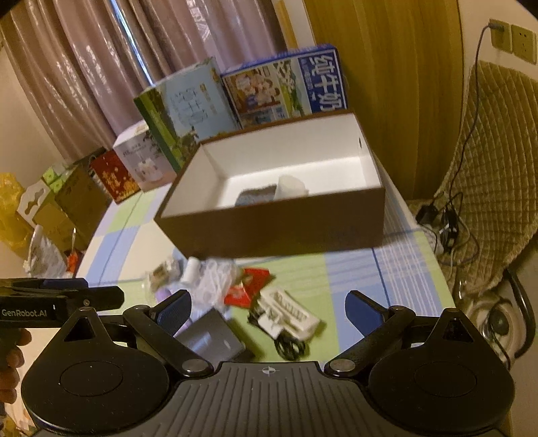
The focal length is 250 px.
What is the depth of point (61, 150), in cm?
142.8
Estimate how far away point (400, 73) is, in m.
0.553
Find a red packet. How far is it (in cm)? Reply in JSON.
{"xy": [241, 293], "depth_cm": 34.7}
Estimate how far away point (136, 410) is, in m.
0.037
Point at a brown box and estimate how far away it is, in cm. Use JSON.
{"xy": [322, 149], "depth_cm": 50.8}
